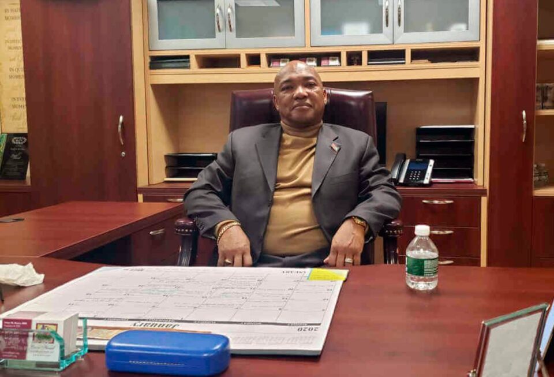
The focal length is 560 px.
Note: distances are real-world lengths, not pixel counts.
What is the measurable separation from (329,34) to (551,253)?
164 centimetres

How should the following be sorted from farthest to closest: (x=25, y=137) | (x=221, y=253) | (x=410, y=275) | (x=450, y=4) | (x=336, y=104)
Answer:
(x=25, y=137) → (x=450, y=4) → (x=336, y=104) → (x=221, y=253) → (x=410, y=275)

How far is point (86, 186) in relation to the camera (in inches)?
128

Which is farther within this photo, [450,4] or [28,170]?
[28,170]

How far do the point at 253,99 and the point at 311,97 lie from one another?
0.34 metres

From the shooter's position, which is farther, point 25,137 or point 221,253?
point 25,137

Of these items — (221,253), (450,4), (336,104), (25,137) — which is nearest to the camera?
(221,253)

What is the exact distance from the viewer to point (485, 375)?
25.6 inches

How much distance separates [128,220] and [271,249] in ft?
1.62

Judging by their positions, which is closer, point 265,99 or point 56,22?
point 265,99

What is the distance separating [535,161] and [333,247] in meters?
2.10

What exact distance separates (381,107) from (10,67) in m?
2.47

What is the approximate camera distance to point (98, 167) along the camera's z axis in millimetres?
3221

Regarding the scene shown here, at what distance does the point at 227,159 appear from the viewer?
2.12 meters

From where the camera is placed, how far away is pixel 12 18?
3705 mm

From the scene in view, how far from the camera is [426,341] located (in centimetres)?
82

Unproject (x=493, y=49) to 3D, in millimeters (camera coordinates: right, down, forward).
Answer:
(1108, -711, 2852)

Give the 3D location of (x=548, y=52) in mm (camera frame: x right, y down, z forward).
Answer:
(1425, -712, 2926)

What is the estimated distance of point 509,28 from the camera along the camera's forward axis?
282 cm

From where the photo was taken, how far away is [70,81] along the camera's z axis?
10.5 ft

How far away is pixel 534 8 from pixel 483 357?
2.64 m

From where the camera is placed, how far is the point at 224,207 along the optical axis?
75.2 inches

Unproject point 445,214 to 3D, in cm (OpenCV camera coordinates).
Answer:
(88, 13, 289)
